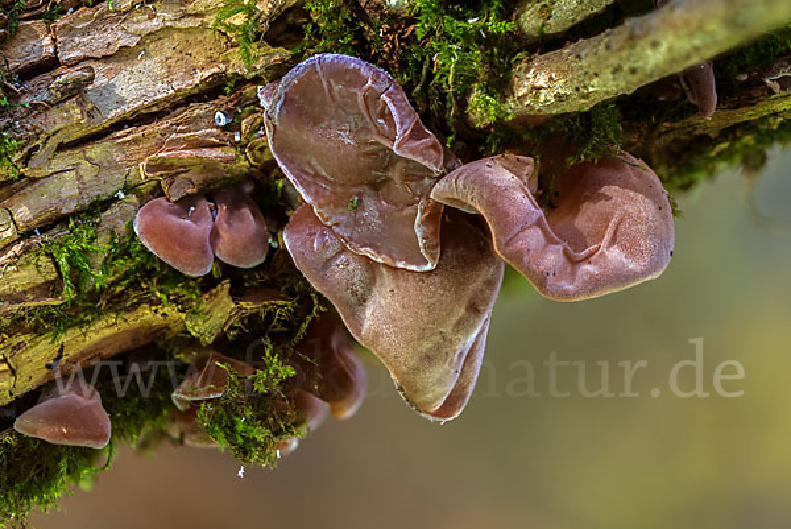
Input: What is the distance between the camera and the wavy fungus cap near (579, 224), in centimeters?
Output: 14.9 cm
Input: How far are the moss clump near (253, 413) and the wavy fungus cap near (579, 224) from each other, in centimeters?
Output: 7.5 cm
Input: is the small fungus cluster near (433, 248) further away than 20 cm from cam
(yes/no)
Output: no
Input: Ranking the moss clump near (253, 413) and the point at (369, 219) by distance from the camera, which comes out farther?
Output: the moss clump near (253, 413)
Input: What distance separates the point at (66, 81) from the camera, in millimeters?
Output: 161 mm
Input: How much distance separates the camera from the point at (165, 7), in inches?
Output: 6.3 in
